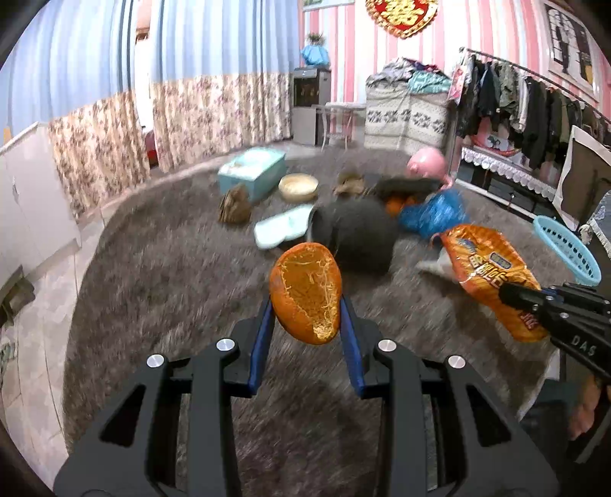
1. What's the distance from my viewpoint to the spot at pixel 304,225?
27.0 cm
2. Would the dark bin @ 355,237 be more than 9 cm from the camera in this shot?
yes
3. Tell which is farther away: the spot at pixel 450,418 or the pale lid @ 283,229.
the pale lid @ 283,229
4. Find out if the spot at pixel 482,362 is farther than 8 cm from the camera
yes
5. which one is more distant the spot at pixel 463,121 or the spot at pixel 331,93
the spot at pixel 331,93
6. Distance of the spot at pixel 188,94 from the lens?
177.1 cm
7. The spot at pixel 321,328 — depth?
10.1 cm
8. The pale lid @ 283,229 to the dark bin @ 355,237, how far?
10.0 cm
